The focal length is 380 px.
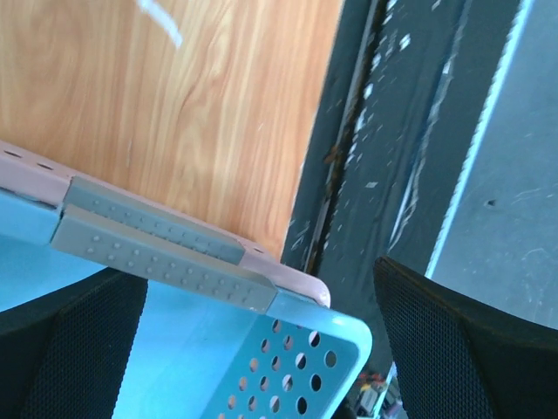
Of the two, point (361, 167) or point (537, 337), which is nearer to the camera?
point (537, 337)

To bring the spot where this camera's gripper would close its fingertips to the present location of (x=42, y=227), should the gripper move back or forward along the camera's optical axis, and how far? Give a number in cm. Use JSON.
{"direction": "back", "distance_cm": 3.6}

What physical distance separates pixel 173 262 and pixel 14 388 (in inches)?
2.51

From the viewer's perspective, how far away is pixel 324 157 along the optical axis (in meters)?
0.28

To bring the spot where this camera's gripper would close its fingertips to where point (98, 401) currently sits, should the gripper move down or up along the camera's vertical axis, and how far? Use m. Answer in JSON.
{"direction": "down", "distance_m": 0.034}

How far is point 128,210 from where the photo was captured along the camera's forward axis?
0.17 m

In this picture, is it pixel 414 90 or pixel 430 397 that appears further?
pixel 414 90

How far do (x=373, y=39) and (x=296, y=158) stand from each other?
9.8cm

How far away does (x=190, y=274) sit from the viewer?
0.13 metres

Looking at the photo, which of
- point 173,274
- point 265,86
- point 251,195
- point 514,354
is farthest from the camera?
point 251,195

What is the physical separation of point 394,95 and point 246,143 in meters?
0.12

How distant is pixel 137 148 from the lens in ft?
0.72

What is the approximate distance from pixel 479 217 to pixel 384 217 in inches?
4.52

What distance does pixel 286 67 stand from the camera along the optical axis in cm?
24.2

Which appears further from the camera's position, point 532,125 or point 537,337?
point 532,125

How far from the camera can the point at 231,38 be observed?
8.77 inches

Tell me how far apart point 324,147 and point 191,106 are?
0.10 m

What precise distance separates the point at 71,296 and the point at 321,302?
0.12 meters

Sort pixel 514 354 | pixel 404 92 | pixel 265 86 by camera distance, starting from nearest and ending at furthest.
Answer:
pixel 514 354 < pixel 265 86 < pixel 404 92

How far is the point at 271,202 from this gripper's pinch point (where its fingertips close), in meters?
0.12

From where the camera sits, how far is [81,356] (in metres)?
0.09

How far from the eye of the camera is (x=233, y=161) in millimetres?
249

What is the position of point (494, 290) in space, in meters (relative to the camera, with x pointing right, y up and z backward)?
(0.234, -0.088, -0.417)

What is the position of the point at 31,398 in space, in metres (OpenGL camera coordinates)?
(-0.049, -0.038, -0.071)

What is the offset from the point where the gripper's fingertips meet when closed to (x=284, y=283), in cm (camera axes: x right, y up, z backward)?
(1.0, -1.7, -3.9)

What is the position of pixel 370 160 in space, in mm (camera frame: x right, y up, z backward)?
(70, 38, -294)

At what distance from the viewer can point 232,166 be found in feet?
0.82
